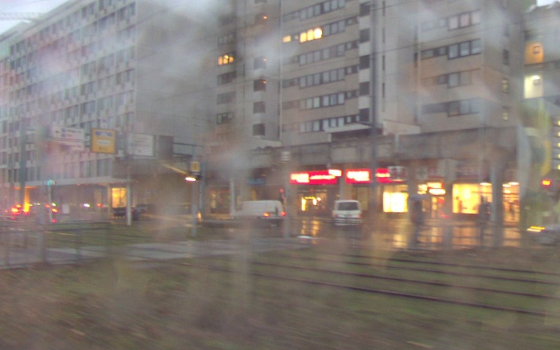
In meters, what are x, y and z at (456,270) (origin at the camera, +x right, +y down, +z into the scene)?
(4.28, 2.26, 13.01)

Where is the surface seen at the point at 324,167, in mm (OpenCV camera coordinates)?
(3863, -619, 47216)

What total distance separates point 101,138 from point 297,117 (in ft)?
92.1

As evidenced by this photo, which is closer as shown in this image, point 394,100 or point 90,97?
point 90,97

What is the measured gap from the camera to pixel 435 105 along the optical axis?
177 feet

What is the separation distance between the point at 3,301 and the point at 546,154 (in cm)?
3153

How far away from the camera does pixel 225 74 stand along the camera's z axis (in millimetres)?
81735

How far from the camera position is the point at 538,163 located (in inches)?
1304

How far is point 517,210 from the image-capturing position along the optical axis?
41.3m

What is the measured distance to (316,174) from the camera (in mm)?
55437

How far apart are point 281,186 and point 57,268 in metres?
41.0

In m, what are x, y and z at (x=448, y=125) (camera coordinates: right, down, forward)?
(16.41, -4.72, 52.54)

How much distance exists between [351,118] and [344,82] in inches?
167

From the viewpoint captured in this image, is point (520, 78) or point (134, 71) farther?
point (520, 78)

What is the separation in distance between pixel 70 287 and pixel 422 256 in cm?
907

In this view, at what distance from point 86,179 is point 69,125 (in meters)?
4.18

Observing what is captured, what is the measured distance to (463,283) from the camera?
10.7m

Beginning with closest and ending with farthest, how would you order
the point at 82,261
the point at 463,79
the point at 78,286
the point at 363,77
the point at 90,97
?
1. the point at 78,286
2. the point at 82,261
3. the point at 90,97
4. the point at 463,79
5. the point at 363,77

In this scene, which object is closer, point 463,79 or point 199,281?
point 199,281

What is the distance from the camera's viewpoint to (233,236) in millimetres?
26770

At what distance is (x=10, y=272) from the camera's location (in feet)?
42.2

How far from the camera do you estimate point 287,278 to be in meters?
11.9

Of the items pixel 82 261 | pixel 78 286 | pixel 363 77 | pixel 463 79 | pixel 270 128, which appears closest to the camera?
pixel 78 286
